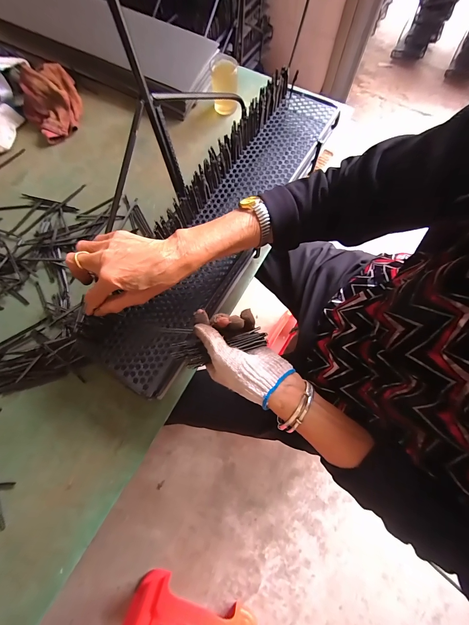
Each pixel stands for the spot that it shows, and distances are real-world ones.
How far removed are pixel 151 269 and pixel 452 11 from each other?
7.775 feet

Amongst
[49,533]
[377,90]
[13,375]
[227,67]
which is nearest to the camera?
[49,533]

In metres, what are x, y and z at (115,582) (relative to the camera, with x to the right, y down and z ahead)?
(-0.395, 0.897, 0.868)

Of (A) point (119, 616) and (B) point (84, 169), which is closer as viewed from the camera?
(B) point (84, 169)

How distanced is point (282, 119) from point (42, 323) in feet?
1.909

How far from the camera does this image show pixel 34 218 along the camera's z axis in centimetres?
55.0

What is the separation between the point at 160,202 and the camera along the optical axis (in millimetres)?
557

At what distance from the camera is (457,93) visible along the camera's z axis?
1.399 meters

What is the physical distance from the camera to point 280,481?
3.094 ft

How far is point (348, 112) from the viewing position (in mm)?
1322

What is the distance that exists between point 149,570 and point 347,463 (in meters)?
0.997

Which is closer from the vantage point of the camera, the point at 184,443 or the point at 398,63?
the point at 184,443

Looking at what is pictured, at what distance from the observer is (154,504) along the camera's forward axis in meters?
0.907

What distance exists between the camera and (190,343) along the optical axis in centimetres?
34.3

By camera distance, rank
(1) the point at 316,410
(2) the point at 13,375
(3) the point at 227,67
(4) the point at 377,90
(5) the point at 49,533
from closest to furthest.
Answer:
(1) the point at 316,410
(5) the point at 49,533
(2) the point at 13,375
(3) the point at 227,67
(4) the point at 377,90

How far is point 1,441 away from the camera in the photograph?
17.00 inches

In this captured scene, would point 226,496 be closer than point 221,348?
No

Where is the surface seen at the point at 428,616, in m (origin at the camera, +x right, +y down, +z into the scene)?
(0.626, 0.979, 0.841)

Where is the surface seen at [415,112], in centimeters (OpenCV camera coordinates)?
(92.6, -102.2, 133.4)

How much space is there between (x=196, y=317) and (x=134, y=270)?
0.097 m

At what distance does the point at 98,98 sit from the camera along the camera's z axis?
0.640 meters

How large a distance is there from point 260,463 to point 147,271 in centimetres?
93.2

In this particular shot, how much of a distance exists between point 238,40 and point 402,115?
947mm
